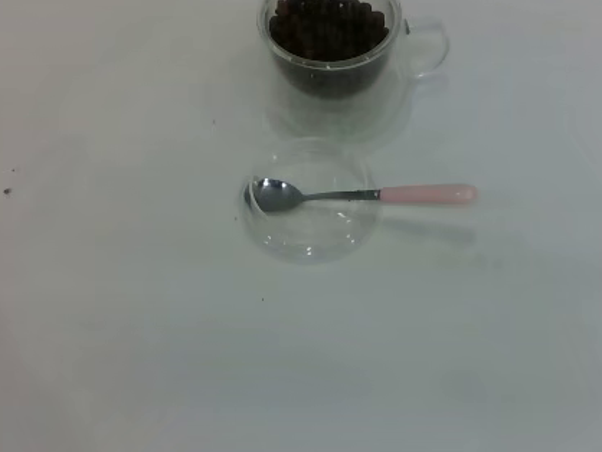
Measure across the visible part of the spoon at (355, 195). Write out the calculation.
Real span ≈ 15.0 cm
Edge pixels: (244, 195), (475, 195)
Span in pixels = 475 - 244 = 231 px
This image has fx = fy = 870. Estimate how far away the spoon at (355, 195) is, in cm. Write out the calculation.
Distance = focal length × real span / span in pixels = 870 × 15.0 / 231 = 56.5 cm
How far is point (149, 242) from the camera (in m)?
0.551
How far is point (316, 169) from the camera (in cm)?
57.8
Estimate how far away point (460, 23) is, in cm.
63.9
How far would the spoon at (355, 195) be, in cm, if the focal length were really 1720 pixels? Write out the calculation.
Distance = focal length × real span / span in pixels = 1720 × 15.0 / 231 = 111.7 cm
